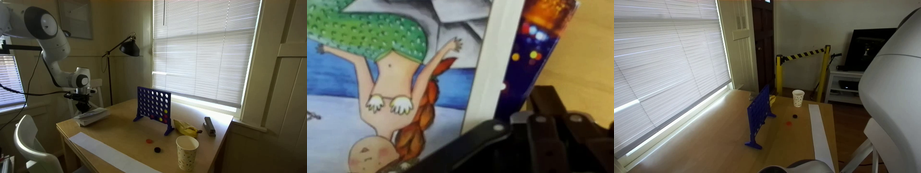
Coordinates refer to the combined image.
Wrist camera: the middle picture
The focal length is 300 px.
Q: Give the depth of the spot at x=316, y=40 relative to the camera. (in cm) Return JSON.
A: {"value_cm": 12.2}
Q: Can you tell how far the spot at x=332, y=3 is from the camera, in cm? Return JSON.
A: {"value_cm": 11.6}
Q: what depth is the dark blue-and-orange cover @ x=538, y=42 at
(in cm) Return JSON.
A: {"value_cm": 13.8}
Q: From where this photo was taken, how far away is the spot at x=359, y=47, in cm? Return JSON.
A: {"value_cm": 12.4}
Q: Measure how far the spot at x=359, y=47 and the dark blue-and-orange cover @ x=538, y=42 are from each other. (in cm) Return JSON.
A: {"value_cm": 7.8}
